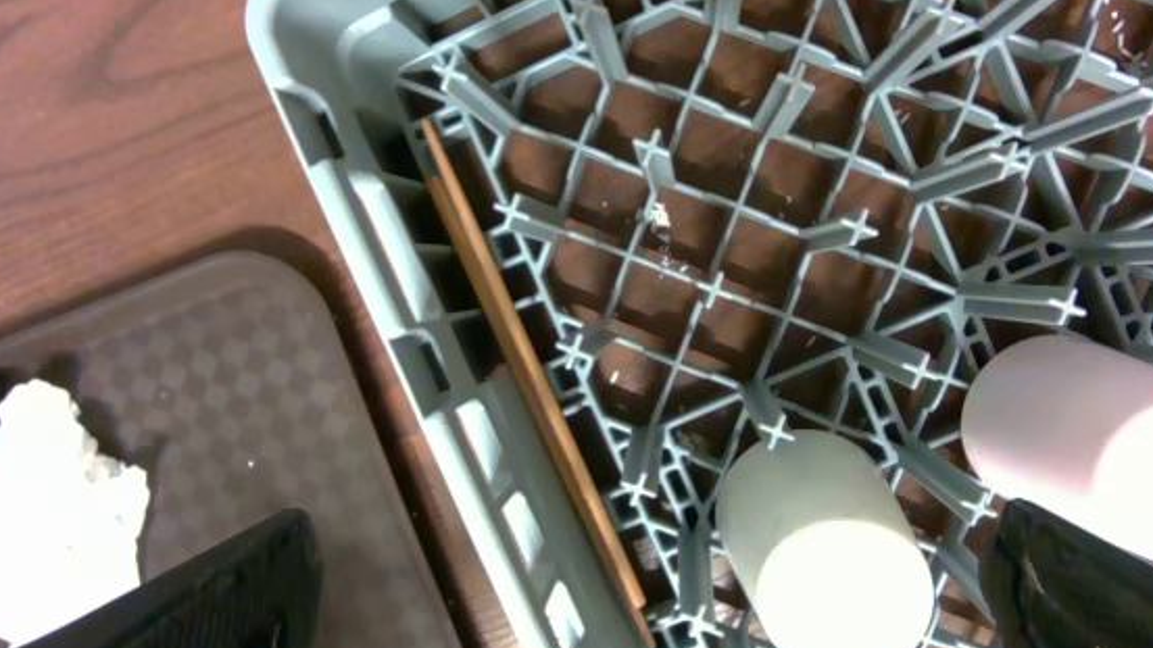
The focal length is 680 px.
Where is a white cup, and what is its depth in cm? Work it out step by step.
Location: (830, 569)
Endpoints: (747, 595), (904, 517)
Apparent size = √((904 − 747)² + (595 − 517)²) = 175 px
Physical size ≈ 6.0 cm
Depth = focal length × physical size / apparent size = 680 × 6.0 / 175 = 23.3 cm
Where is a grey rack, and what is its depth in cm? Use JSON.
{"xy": [1129, 251], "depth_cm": 27.2}
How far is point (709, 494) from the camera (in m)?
0.318
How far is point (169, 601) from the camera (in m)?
0.067
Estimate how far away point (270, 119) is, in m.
0.336
